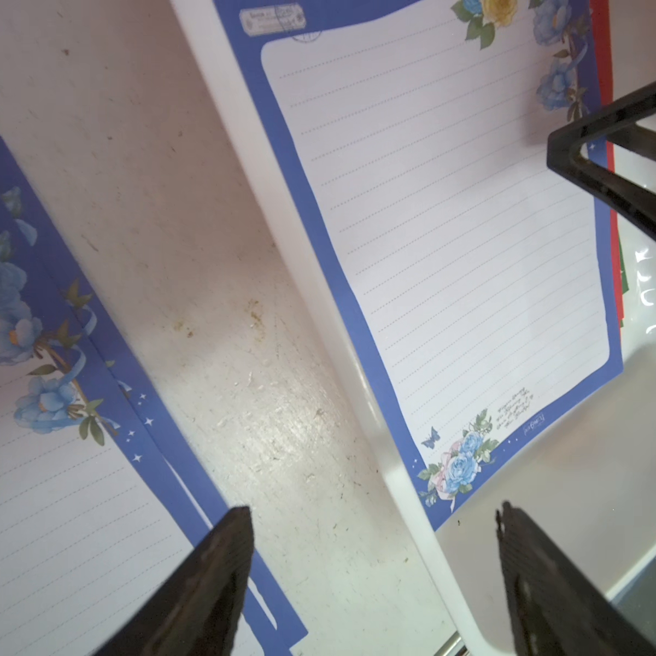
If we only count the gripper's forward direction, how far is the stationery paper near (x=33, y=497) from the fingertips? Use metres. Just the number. 0.03
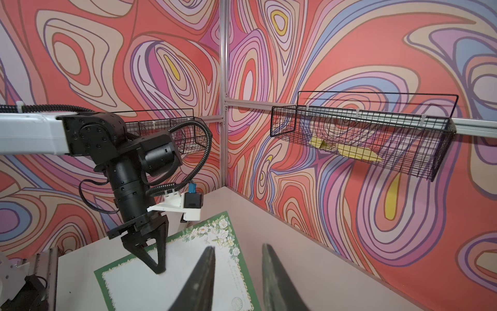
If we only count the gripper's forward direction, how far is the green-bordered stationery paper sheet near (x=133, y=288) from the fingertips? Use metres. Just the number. 0.11
